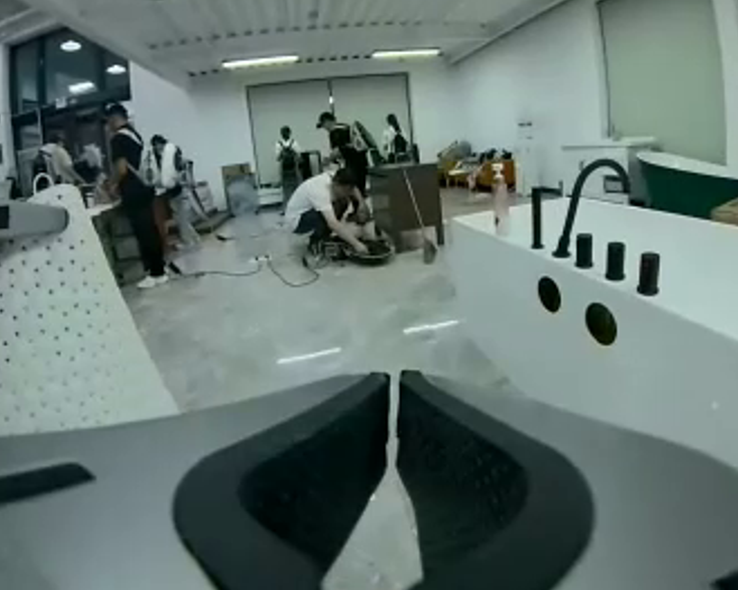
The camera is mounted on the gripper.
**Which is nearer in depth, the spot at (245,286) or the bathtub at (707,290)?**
The bathtub at (707,290).

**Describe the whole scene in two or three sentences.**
A gripper is in the foreground of a large, white-walled room with a shiny pale floor. A white tub with black fittings stands on the right, and a white surface with dark dots is on the left. Several people are standing or crouching farther back, with cables on the floor near them.

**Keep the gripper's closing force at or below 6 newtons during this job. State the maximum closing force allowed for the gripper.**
6 newtons

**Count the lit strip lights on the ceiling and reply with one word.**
Two

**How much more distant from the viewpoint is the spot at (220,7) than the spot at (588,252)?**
Roughly 7.2 feet.

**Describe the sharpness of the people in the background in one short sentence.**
The people in the background look soft and somewhat blurry.

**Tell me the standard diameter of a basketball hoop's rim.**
18 inches (about 46 cm)

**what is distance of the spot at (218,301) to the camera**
Roughly 8.0 feet.

